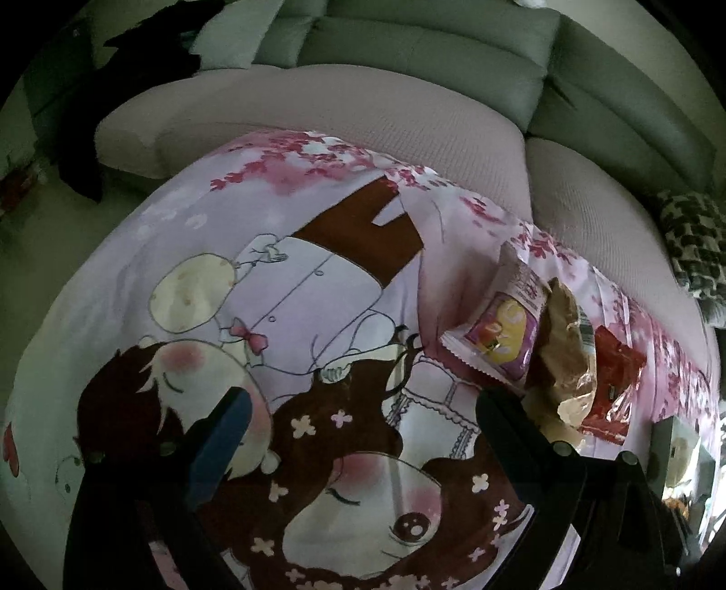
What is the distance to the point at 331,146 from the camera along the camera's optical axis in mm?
275

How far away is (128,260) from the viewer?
0.169 metres

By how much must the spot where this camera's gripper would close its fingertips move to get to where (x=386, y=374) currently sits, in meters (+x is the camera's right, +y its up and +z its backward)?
(0.014, -0.001, -0.028)

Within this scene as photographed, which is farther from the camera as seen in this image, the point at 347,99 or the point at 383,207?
the point at 347,99

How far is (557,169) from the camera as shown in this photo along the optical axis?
0.411 meters

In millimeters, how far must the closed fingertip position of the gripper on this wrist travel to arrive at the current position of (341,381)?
25

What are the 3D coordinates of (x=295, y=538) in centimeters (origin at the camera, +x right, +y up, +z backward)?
(-3.5, -12.0, -10.9)

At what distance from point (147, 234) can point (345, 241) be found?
0.577 ft

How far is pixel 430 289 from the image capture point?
18.7 centimetres

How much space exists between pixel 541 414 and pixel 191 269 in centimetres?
25.3

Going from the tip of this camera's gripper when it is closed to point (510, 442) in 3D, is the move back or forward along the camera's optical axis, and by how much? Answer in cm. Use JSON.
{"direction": "back", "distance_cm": 5.2}

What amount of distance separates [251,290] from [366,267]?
0.078 m

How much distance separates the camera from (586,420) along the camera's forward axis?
0.461 feet

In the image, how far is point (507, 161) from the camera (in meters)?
0.376

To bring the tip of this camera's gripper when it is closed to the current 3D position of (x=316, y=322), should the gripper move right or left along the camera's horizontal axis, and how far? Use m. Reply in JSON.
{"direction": "left", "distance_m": 0.027}

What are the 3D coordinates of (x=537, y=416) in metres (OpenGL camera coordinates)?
(0.111, -0.066, -0.143)

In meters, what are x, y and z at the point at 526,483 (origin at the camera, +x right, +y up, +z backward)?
(0.052, -0.054, -0.064)

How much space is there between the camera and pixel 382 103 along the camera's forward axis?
0.402 metres

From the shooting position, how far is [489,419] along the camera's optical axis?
3.77 inches

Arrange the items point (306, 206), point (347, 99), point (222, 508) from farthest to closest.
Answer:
1. point (347, 99)
2. point (306, 206)
3. point (222, 508)

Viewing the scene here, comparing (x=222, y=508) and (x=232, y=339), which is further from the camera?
(x=232, y=339)

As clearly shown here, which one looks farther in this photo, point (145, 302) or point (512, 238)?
point (512, 238)

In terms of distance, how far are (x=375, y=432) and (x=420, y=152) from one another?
1.115ft

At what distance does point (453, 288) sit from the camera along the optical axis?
0.623 ft

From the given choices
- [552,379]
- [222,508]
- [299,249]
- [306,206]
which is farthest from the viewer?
[306,206]

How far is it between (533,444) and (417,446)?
0.272 feet

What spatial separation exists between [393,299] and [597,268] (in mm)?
313
